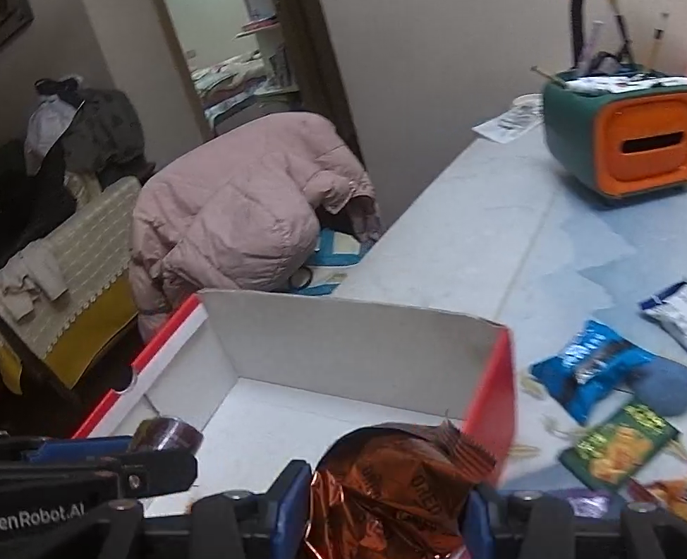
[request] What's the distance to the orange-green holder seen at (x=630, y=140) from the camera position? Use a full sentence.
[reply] The z-distance from the camera to the orange-green holder seen at (x=630, y=140) is 54.0cm.
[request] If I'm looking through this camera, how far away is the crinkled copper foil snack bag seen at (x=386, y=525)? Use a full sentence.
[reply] The camera's distance to the crinkled copper foil snack bag seen at (x=386, y=525) comes out to 11.7cm.
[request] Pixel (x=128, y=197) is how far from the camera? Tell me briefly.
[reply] The depth at pixel (x=128, y=197) is 179.3cm.
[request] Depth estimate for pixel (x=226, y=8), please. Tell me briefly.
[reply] The depth at pixel (x=226, y=8) is 329.2cm.
